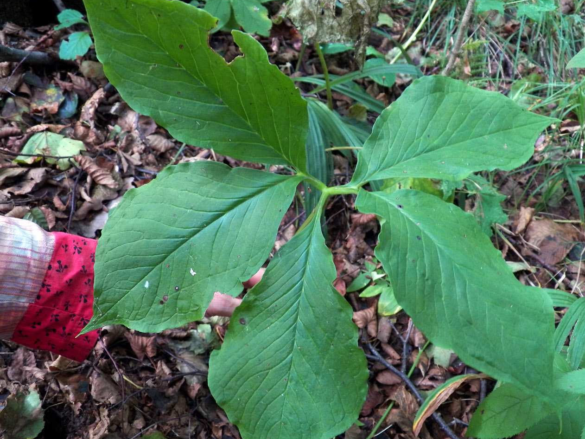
[request] The red cuff seen at (x=63, y=302) vs the brown dead leaf seen at (x=551, y=239), which is nearer the lens?
[reply] the red cuff
[request] The large green leaf seen at (x=291, y=356) vs the green stem seen at (x=326, y=75), which is nearer the lens?
[reply] the large green leaf
[request] The point at (x=198, y=243) vs the twig seen at (x=412, y=388), which is nearer the lens?
[reply] the point at (x=198, y=243)
[request] The point at (x=135, y=394) vs the point at (x=80, y=153), which is nearer the lens?
[reply] the point at (x=135, y=394)
[request] What's the range from the camera to the point at (x=340, y=164)?
[reply] 26.7 inches
[request] how far the green stem seen at (x=326, y=75) from the brown dead leaf seen at (x=551, y=239)
[reply] 13.9 inches
